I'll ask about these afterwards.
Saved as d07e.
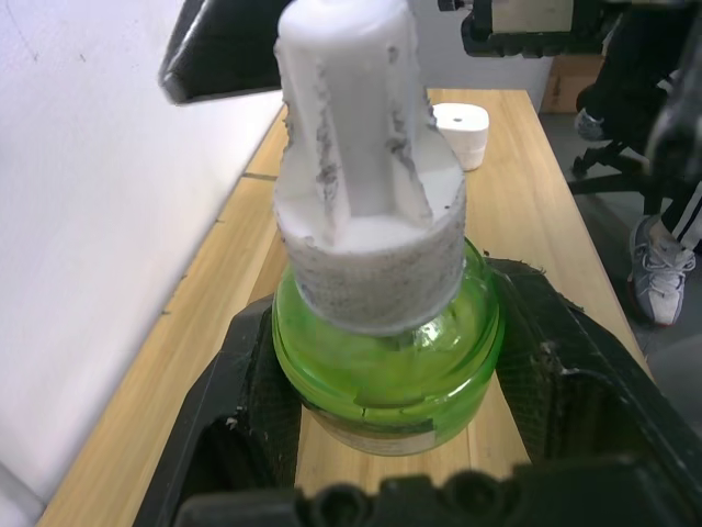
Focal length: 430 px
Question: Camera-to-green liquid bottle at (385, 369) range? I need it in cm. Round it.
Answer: 7

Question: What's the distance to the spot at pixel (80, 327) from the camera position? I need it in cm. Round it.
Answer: 29

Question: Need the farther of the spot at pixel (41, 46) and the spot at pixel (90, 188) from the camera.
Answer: spot at pixel (90, 188)

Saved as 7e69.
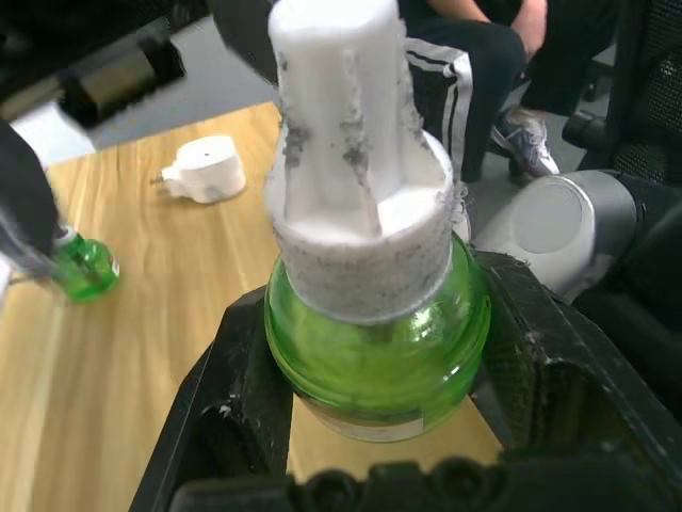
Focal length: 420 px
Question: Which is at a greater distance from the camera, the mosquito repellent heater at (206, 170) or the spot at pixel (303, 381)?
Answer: mosquito repellent heater at (206, 170)

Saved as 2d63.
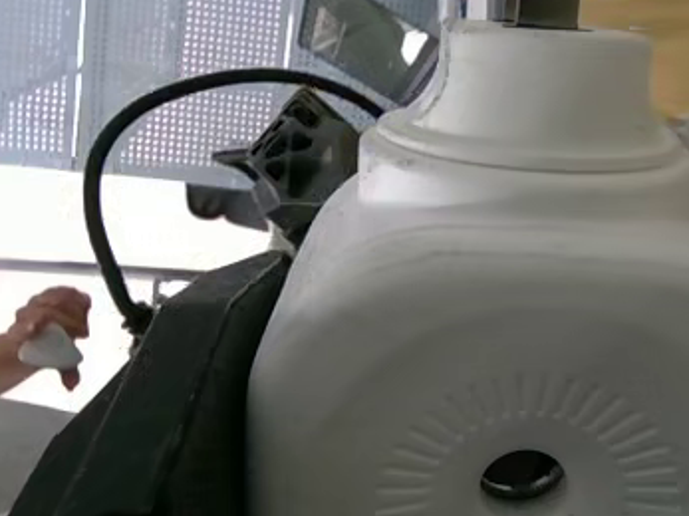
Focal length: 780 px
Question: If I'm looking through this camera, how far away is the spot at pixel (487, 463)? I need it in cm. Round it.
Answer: 7

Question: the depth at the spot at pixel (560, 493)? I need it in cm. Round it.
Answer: 8

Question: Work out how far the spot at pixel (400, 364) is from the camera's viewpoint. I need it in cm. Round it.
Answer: 7

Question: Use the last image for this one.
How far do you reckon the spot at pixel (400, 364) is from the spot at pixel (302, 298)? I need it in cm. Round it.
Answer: 1

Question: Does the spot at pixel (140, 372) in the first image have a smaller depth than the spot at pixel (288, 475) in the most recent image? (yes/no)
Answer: no

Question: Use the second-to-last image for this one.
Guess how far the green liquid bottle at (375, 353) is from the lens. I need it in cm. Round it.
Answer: 6

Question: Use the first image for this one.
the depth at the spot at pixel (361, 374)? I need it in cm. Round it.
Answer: 7

